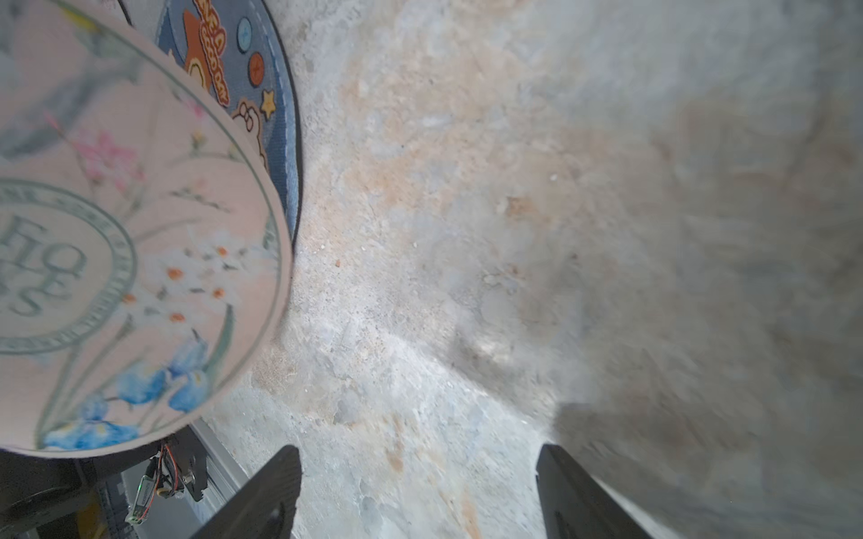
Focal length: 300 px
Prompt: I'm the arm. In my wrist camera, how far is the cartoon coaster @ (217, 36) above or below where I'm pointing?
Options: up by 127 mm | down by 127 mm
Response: up by 127 mm

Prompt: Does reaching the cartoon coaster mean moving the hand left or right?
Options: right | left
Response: left

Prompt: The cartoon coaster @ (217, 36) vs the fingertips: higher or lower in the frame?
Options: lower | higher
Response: higher

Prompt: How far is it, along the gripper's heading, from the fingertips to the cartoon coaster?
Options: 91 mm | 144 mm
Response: 144 mm

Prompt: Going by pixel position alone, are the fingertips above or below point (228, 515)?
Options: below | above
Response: above

